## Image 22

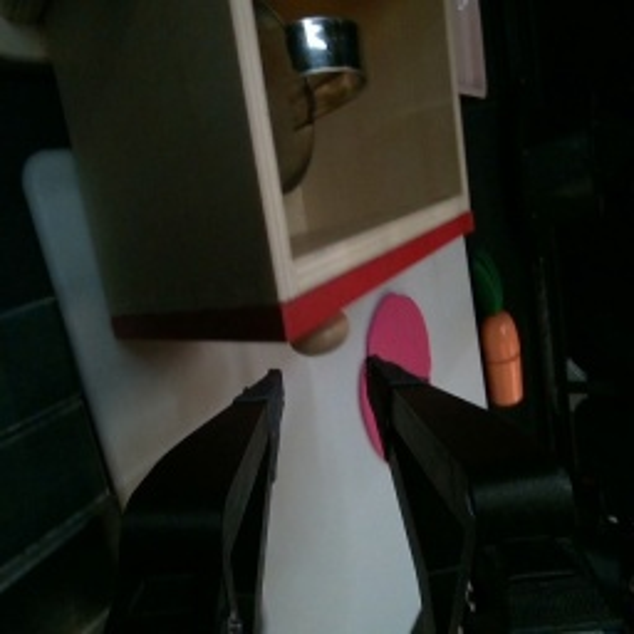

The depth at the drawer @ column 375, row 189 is 6.7 in.
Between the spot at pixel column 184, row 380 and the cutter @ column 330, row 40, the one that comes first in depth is the cutter @ column 330, row 40.
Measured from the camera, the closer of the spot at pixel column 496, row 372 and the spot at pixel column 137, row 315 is the spot at pixel column 137, row 315.
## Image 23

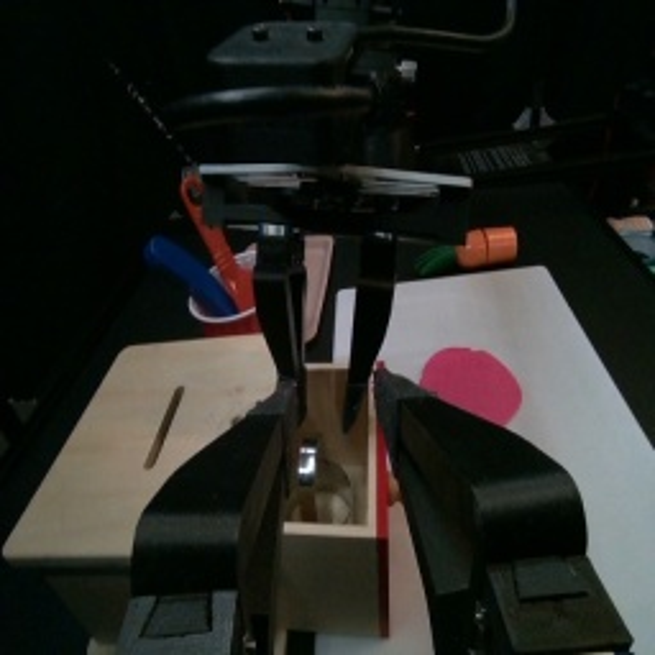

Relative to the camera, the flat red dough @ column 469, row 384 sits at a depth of 15.5 in.
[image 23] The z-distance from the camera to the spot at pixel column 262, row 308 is 8.2 in.
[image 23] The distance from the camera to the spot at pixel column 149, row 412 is 10.7 in.
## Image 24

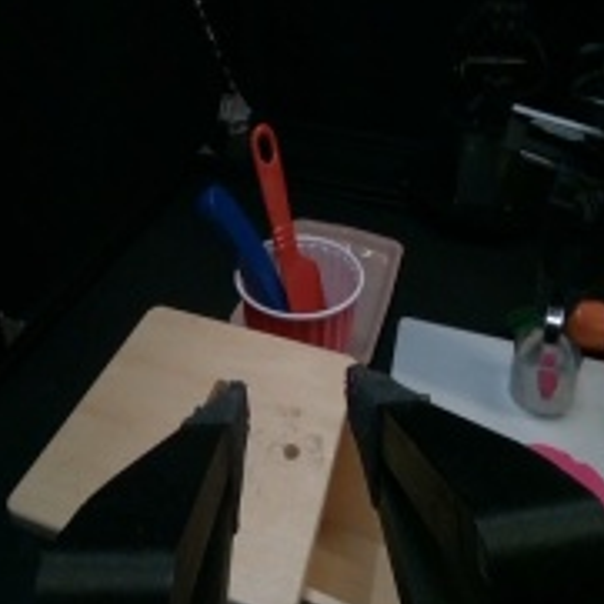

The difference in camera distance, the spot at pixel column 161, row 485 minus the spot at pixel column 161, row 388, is -8.0 in.
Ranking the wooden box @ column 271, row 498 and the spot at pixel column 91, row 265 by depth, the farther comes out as the spot at pixel column 91, row 265.
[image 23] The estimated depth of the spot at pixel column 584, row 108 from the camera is 33.3 in.
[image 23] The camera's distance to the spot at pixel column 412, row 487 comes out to 4.6 in.
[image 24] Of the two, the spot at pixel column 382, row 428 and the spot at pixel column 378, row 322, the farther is the spot at pixel column 378, row 322.
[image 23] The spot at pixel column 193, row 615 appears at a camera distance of 2.7 in.
